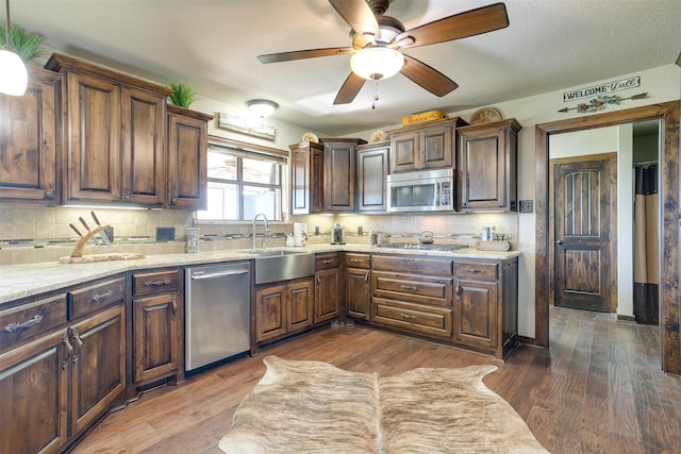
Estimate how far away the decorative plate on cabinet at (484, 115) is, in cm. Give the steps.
Edge pixels: (470, 118), (502, 114)
True span ≈ 35.2 cm
Span in the image = sqrt((502 - 470)^2 + (118 - 114)^2) = 32 px
Focal length ≈ 330 px
Depth = focal length * true span / span in the image = 330 * 35.2 / 32 = 363.0 cm
